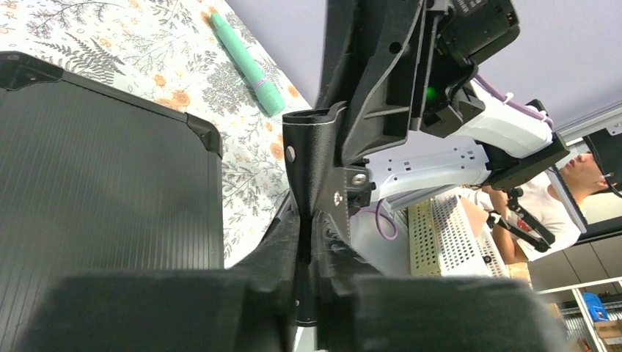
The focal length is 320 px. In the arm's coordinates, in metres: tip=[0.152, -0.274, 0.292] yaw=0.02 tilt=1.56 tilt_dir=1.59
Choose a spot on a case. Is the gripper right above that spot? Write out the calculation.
Case: pixel (111, 190)
Where the gripper would land: (146, 302)
Error right in the picture ≈ -0.057 m
Error up in the picture ≈ 0.077 m
Picture right, in the arm's axes = (cos(yaw), sin(yaw)) = (cos(0.02), sin(0.02)) = (1.000, 0.020)
Picture up, in the arm's axes = (-sin(yaw), cos(yaw)) = (-0.020, 1.000)
Move = error right × picture right + error up × picture up = -0.057 × (1.000, 0.020) + 0.077 × (-0.020, 1.000) = (-0.059, 0.076) m
New position = tip + move = (0.152, -0.274) + (-0.059, 0.076) = (0.093, -0.198) m
Length of the move = √((-0.059)² + 0.076²) = 0.096 m
Lined up (within 0.02 m)? 0.096 ≥ 0.02, so no
